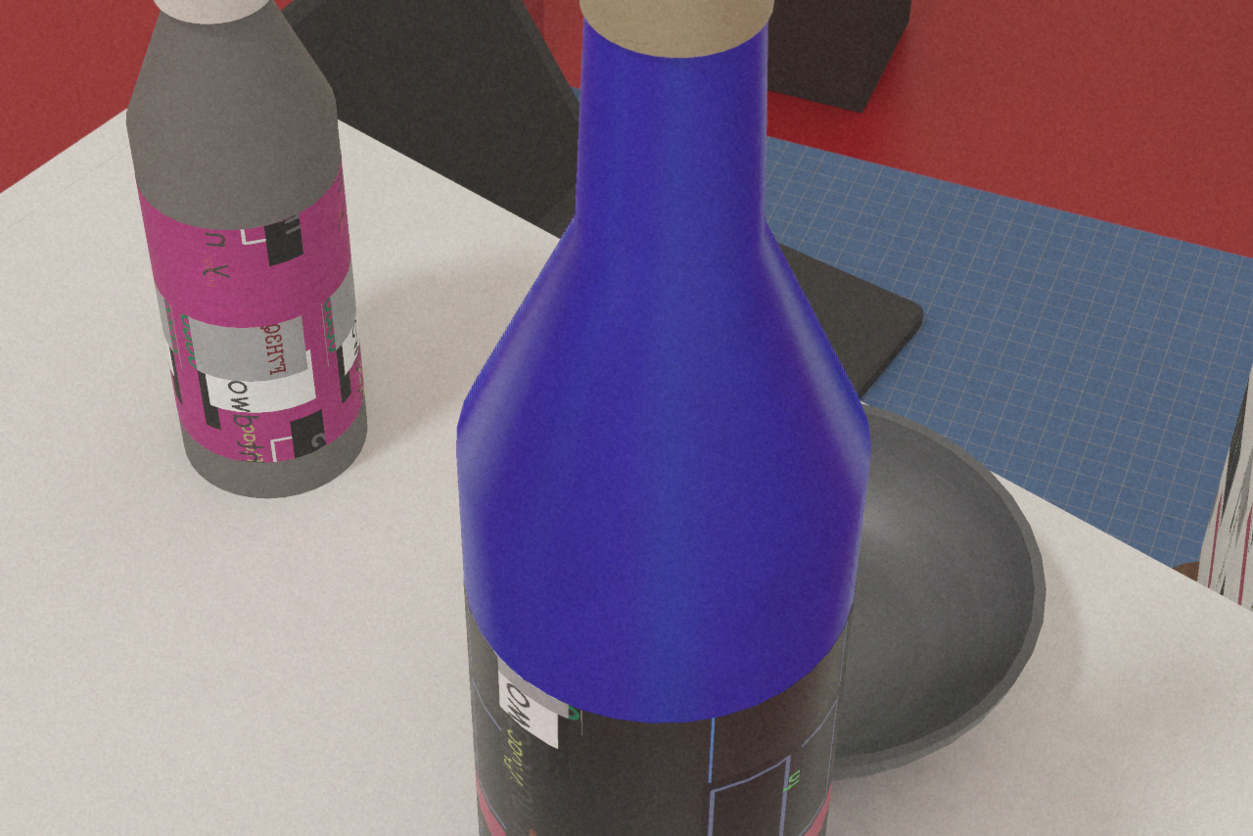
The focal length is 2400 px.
Input: Going by depth from the camera, is the point at (286, 1) the nearer one relative to the point at (41, 187)? Write 1 for yes and 0 for no.
Output: 0
Input: Guess how far the point at (565, 124) is from the lens. Roughly is fine.
Output: 4 feet
Input: Find the distance between the point at (575, 78) and the camera. Roughly is fine.
Output: 8 feet
Input: Which is closest to the camera between the point at (487, 485) and the point at (482, 156)?
Output: the point at (487, 485)
Input: Give an estimate of the distance between the point at (286, 1) and the point at (575, 78). Roughly is fine.
Output: 1 foot
Input: Calculate the distance from the point at (482, 156) to the point at (487, 485). Roughly is fine.
Output: 3 feet
Input: How far back from the lens is the point at (830, 163)? Roughly is fine.
Output: 5 feet
